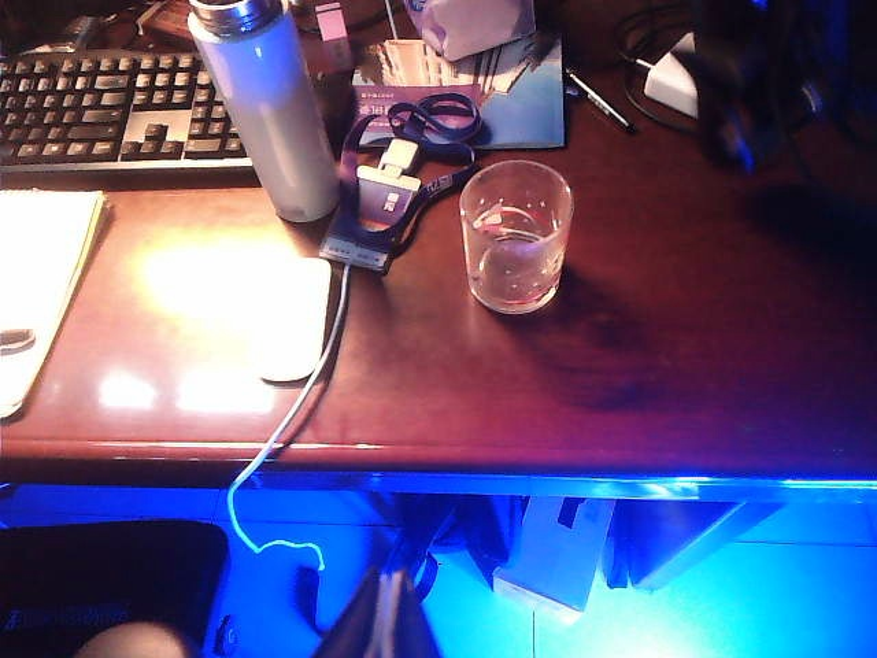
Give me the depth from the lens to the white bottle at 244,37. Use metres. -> The camera is 0.407 metres from the white bottle at 244,37.
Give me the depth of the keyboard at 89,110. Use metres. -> The camera is 0.602 metres from the keyboard at 89,110.
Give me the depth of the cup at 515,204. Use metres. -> The camera is 0.470 metres from the cup at 515,204.
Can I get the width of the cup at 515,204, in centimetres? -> Around 7.2 centimetres across.
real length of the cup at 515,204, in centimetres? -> My estimate is 11.5 centimetres.
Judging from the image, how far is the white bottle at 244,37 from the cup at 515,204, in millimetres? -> roughly 216 millimetres
